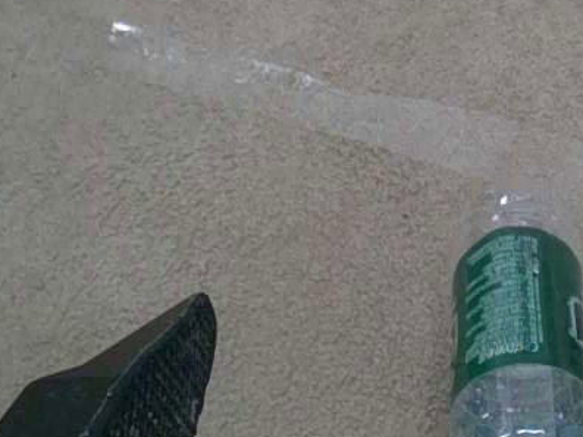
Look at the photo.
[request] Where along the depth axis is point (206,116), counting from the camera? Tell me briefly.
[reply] The range from the camera to point (206,116) is 40.5 cm.
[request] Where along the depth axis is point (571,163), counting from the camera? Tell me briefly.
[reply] The range from the camera to point (571,163) is 35.7 cm.
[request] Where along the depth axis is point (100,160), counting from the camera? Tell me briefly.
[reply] The range from the camera to point (100,160) is 39.3 cm.
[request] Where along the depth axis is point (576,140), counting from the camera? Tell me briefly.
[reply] The range from the camera to point (576,140) is 36.7 cm.
